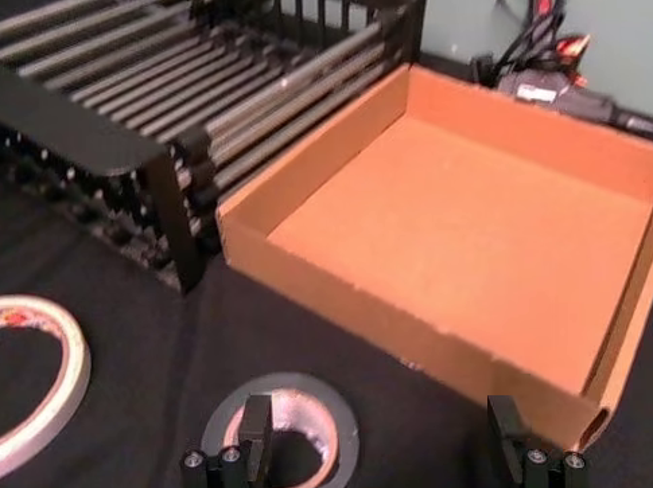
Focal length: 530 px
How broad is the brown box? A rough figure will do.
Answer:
20cm
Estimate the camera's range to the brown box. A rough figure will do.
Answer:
32cm
